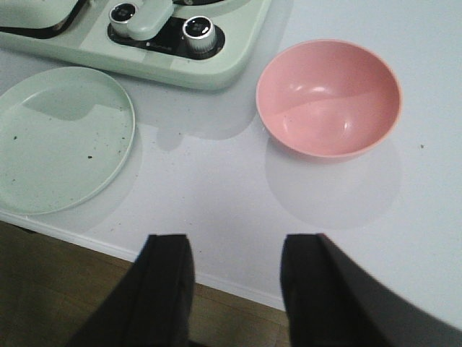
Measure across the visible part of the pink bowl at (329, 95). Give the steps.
Real size: about 13.2 cm
Edge pixels: (256, 98), (400, 98)
Size in the image = 400 - 256 = 144 px
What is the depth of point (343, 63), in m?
0.369
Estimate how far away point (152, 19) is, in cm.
34.4
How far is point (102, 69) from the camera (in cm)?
41.3
